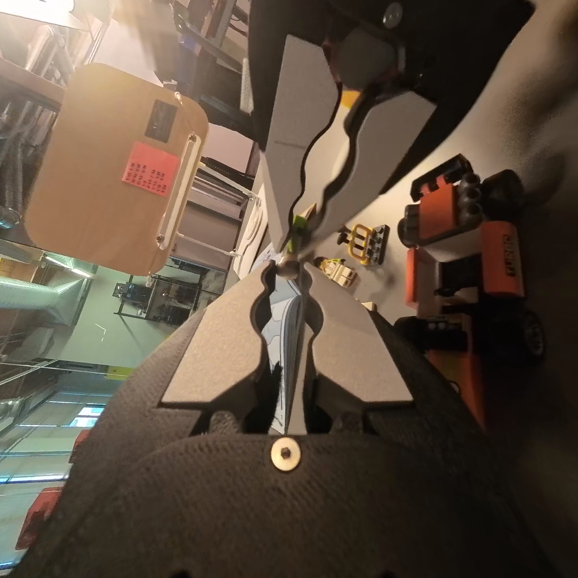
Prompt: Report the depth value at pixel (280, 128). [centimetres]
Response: Somewhere near 10.6 cm.

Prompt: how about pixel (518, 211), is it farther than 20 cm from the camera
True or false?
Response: False

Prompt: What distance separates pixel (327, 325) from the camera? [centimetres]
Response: Its depth is about 8.9 cm.

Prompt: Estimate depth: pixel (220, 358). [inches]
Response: I'd estimate 3.0 in.

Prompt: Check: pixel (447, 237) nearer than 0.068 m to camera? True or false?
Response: False

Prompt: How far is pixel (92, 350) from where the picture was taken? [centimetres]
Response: Pixel (92, 350) sits about 498.7 cm away.

